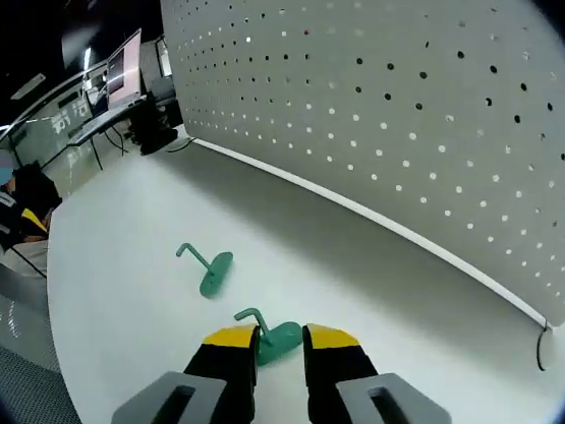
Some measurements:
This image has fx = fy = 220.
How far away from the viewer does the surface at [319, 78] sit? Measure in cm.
Roughly 16.7 cm
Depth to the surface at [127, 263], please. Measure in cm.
Roughly 19.0 cm
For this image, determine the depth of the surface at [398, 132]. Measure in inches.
Roughly 5.9 in
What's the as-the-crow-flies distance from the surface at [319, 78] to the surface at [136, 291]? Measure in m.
Roughly 0.265 m
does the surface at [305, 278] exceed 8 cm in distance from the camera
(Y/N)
Y
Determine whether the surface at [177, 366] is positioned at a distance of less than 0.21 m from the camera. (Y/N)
Y
